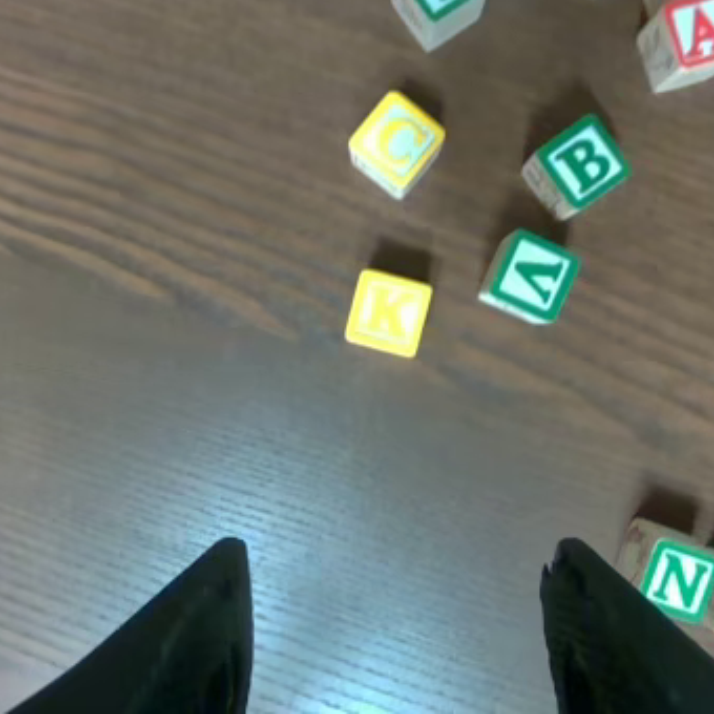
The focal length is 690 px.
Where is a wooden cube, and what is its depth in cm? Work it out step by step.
Location: (578, 166)
Endpoints: (539, 197), (613, 141)
Apparent size = √((613 - 539)² + (197 - 141)²) = 93 px
Actual size ≈ 3.7 cm
Depth = focal length · actual size / apparent size = 690 · 3.7 / 93 = 27.5 cm
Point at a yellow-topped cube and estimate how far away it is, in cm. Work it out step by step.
Location: (400, 135)
Endpoints: (369, 177), (422, 112)
Apparent size = √((422 - 369)² + (177 - 112)²) = 84 px
Actual size ≈ 3.4 cm
Depth = focal length · actual size / apparent size = 690 · 3.4 / 84 = 27.9 cm
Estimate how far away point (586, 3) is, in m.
0.310
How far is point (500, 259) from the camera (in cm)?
28.6
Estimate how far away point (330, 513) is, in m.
0.312
